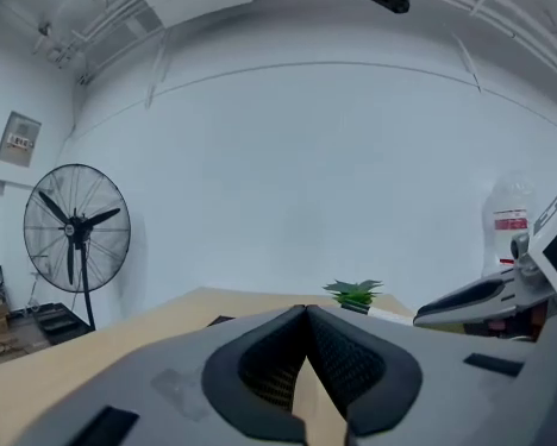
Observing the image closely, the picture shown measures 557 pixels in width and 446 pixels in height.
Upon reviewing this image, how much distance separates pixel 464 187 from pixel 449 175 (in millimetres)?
122

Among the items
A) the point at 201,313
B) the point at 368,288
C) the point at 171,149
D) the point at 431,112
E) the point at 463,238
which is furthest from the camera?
the point at 171,149

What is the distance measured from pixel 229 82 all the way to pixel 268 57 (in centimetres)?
31.1

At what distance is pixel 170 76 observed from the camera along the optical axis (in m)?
1.10

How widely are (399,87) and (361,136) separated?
46.4 centimetres

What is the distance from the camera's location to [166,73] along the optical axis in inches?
43.96

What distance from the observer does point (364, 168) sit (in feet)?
2.58

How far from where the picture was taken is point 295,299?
2.496ft

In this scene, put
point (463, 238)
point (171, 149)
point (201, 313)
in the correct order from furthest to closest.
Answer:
1. point (171, 149)
2. point (463, 238)
3. point (201, 313)

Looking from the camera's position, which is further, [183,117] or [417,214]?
[183,117]

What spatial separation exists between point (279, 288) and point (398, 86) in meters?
1.33

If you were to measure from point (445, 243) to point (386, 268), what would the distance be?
35.7cm

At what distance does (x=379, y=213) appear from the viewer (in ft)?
2.50

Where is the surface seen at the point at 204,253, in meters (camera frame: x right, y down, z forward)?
(-0.395, 0.164, 0.927)

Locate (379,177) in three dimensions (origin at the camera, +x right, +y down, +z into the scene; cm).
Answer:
(48.2, -21.9, 76.9)

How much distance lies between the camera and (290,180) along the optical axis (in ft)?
2.80

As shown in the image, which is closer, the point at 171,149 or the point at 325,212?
the point at 325,212

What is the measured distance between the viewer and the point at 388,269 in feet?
2.42

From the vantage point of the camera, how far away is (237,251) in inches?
35.00

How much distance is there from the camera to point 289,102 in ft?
2.88

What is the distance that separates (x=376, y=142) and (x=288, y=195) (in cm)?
53.0

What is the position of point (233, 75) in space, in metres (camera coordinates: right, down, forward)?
(-0.316, -0.955, 0.968)

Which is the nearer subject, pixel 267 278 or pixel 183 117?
pixel 267 278
